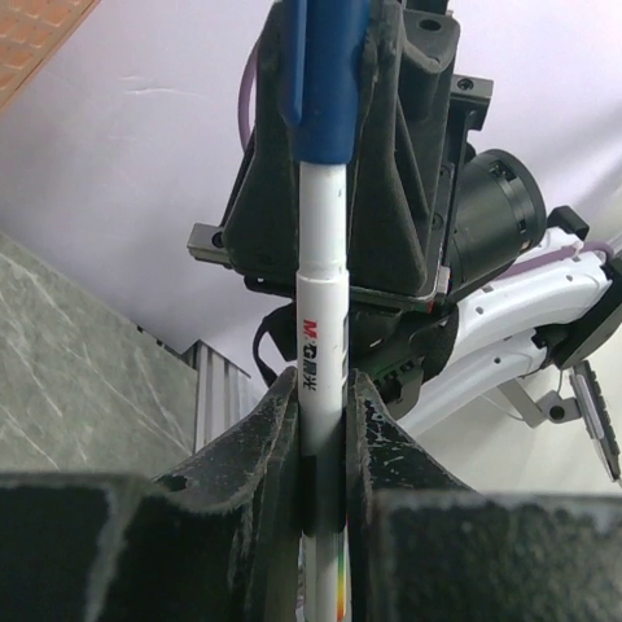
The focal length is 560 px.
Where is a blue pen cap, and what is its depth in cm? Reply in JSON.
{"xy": [307, 106], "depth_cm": 8.8}
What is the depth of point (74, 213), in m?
0.625
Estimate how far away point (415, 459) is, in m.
0.086
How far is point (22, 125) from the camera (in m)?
0.569
